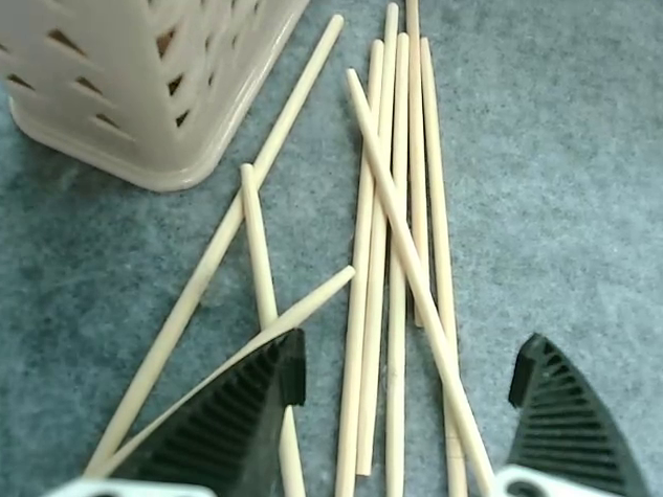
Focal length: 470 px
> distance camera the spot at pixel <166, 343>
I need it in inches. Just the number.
6.1
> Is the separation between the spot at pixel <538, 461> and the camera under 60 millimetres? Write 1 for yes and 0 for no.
0
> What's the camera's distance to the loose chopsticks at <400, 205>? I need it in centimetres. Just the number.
19.0
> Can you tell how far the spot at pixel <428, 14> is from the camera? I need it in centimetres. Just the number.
24.5
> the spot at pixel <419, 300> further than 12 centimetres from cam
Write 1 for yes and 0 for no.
1
